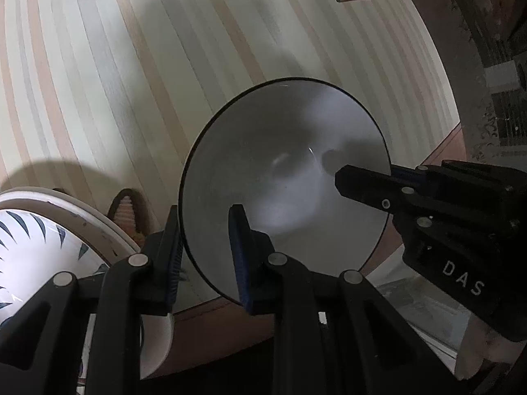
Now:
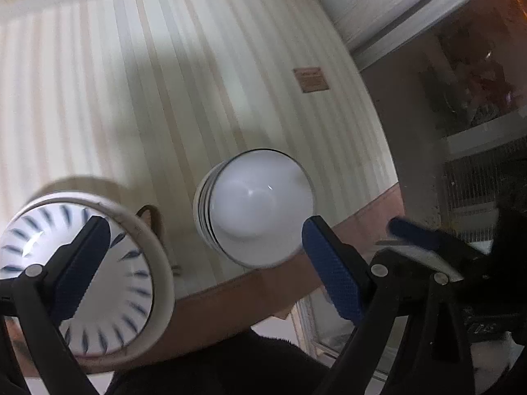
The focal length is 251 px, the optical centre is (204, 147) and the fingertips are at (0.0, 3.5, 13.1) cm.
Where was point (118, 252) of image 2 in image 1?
[87, 267]
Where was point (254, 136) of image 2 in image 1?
[276, 65]
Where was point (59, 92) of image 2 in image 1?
[4, 59]
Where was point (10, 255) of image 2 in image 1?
out of view
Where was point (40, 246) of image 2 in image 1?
[7, 261]
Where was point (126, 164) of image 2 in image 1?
[90, 135]
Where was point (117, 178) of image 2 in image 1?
[81, 157]
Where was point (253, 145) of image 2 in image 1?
[277, 78]
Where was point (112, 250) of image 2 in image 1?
[80, 264]
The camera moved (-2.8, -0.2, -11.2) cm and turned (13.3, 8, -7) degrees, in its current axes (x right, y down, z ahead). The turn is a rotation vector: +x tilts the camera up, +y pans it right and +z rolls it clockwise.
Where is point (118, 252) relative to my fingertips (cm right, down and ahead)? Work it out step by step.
Same point in image 1: (87, 267)
Lens distortion: too large to triangulate
Estimated depth ≈ 23.3 cm
Right of the camera ≈ -8.9 cm
Down from the camera ≈ 10.9 cm
Offset = (right, down, depth) − fingertips = (-8.9, 10.9, 23.3) − (0.0, 3.5, 13.1) = (-8.9, 7.4, 10.2) cm
Would closing now pinch that exact spot? no
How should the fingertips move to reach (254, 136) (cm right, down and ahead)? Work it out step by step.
Same point in image 1: (276, 65)
Lens distortion: too large to triangulate
Estimated depth ≈ 34.3 cm
Right of the camera = (x − centre x) × depth ÷ focal length = (254 − 204) × 34.3 ÷ 251 = 6.8 cm
Down from the camera = (y − centre y) × depth ÷ focal length = (136 − 147) × 34.3 ÷ 251 = -1.5 cm
Offset = (right, down, depth) − fingertips = (6.8, -1.5, 34.3) − (0.0, 3.5, 13.1) = (6.8, -5.0, 21.2) cm
Would closing now pinch that exact spot? no
